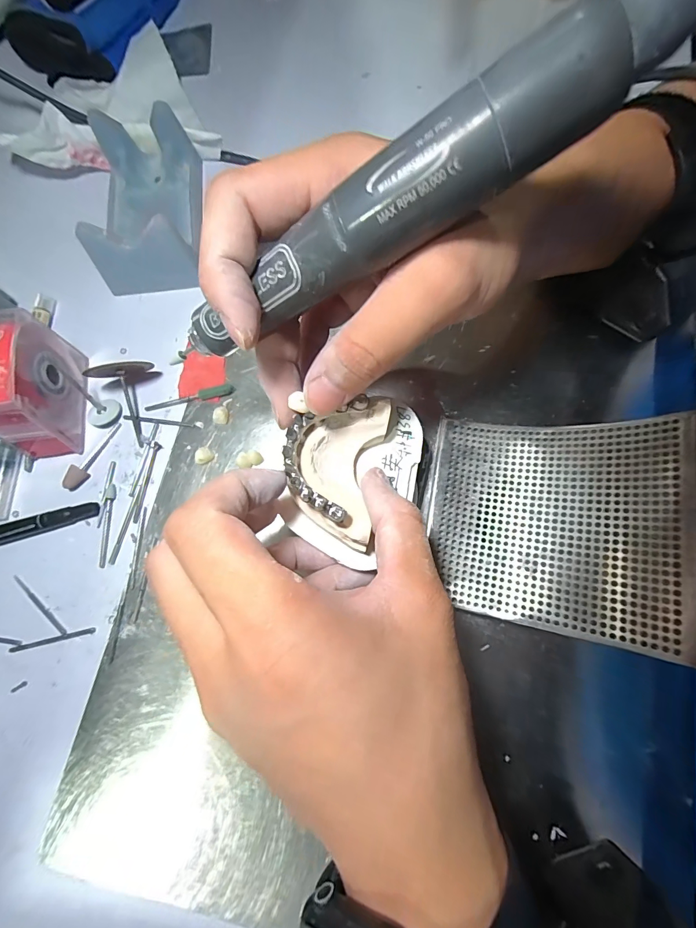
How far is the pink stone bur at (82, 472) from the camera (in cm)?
22.3
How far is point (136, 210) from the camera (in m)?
0.225
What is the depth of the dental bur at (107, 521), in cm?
21.5
